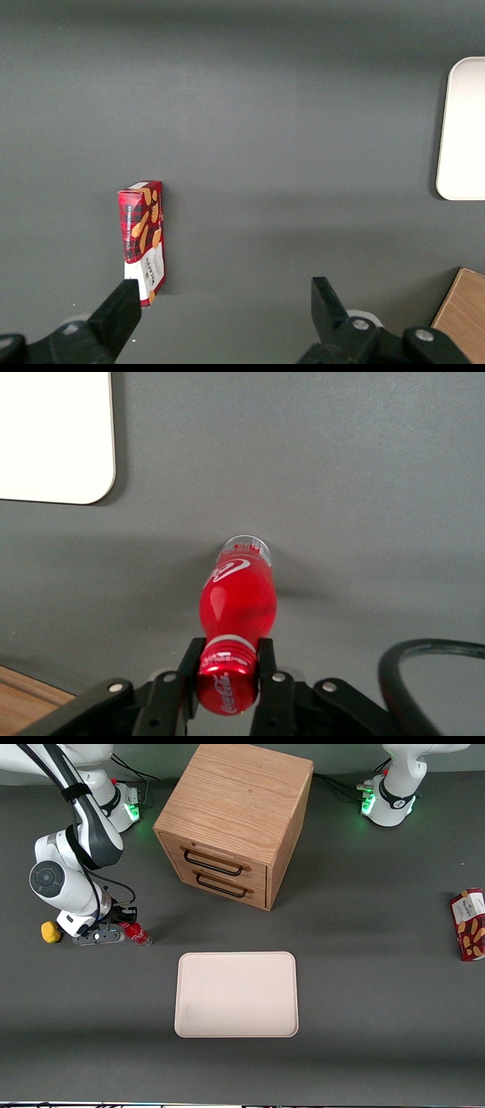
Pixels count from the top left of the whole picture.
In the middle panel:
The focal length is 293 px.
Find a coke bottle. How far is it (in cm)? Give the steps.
Pixel: (236, 592)
Edges: (201, 624), (272, 626)
Span in pixels = sqrt((272 - 201)^2 + (626 - 624)^2) = 71 px
Actual span ≈ 4.4 cm
Distance from the camera = focal length * actual span / span in pixels = 293 * 4.4 / 71 = 18.2 cm
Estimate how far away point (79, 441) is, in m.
0.270
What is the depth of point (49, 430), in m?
0.268
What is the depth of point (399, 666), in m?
0.317
